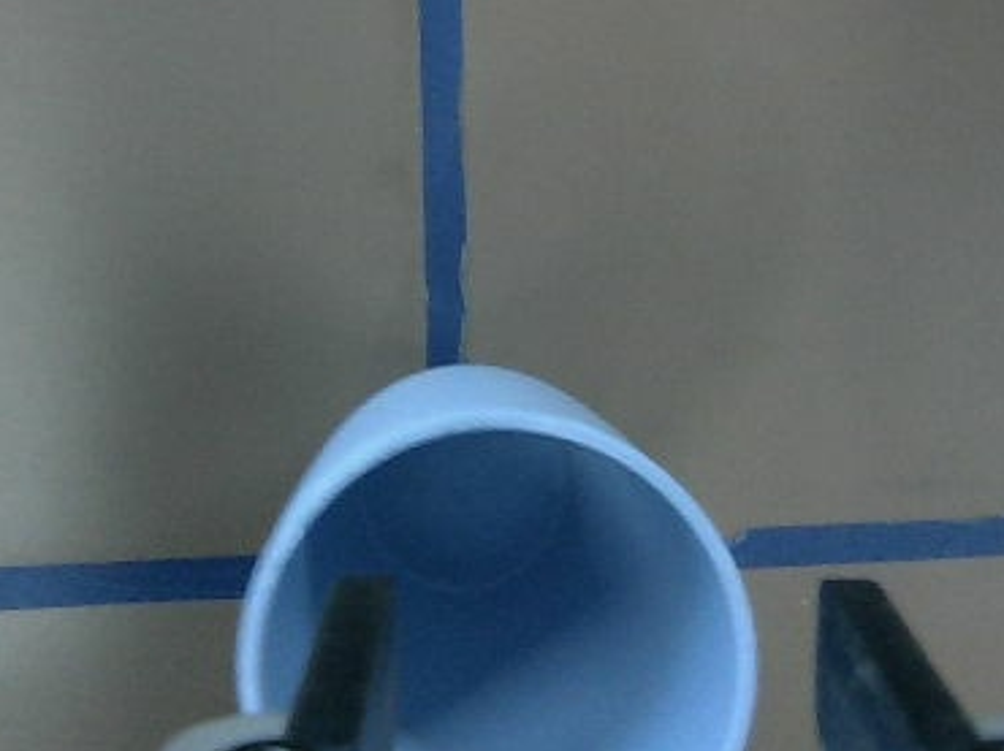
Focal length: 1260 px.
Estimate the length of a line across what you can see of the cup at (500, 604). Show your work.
Actual span ≈ 7.6 cm
Edge pixels: (245, 604), (747, 604)
Span in the image = 747 - 245 = 502 px
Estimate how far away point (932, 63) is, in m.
0.295
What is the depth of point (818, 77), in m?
0.293
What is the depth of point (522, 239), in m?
0.288
